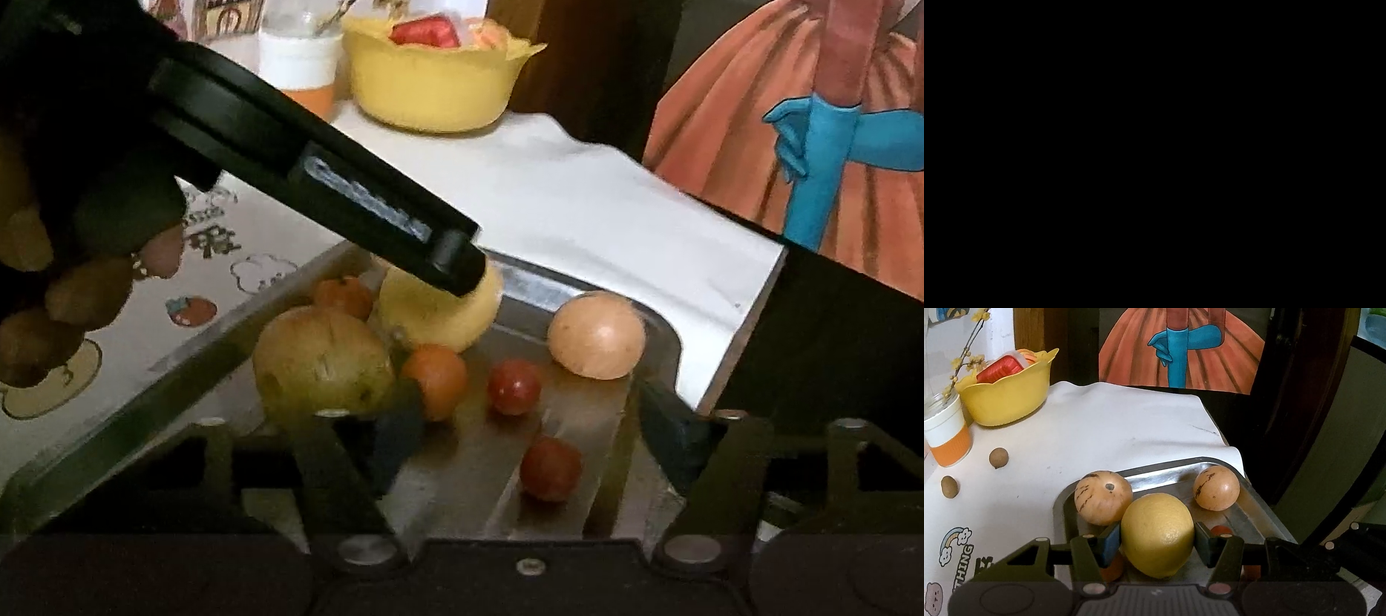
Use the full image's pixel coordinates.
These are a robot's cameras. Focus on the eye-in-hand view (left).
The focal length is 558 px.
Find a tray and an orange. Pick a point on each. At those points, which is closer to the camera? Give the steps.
Tray: at (153, 416), depth ~ 18.4 cm
Orange: at (438, 379), depth ~ 21.9 cm
Comparison: 18.4 < 21.9
Answer: tray
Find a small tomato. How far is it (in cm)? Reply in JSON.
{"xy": [550, 469], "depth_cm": 19.4}
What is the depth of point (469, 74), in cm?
49.8
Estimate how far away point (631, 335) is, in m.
0.266
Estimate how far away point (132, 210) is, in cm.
11.5
